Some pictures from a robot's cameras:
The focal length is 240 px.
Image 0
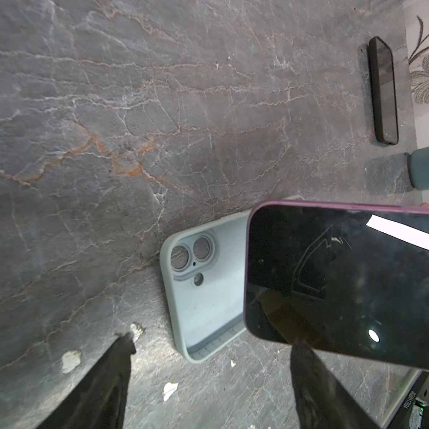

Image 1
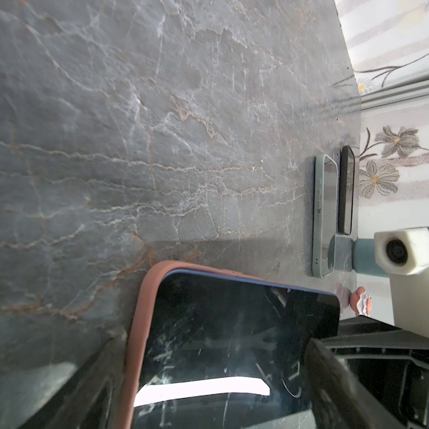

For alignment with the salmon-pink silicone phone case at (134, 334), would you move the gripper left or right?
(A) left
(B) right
(A)

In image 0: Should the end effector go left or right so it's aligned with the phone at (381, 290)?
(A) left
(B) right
(B)

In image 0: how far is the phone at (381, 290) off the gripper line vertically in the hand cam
up 0.013 m

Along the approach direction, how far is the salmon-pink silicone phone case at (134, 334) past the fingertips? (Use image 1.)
0.005 m

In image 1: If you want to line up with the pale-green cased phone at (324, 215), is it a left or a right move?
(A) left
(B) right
(B)

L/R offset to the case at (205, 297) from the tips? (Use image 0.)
left 0.002 m

